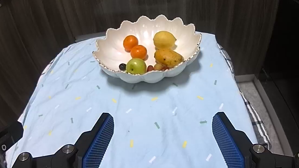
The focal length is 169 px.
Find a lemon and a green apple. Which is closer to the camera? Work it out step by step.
Lemon: pixel (164, 39), depth ≈ 45.6 cm
Green apple: pixel (136, 65), depth ≈ 38.2 cm
Depths: 38.2 < 45.6
Closer: green apple
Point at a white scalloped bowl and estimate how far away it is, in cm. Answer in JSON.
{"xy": [111, 51], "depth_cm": 47.6}
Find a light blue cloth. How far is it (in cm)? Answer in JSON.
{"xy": [149, 122], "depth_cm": 31.7}
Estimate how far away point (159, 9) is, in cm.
67.8
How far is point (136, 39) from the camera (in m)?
0.48
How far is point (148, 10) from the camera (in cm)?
67.9
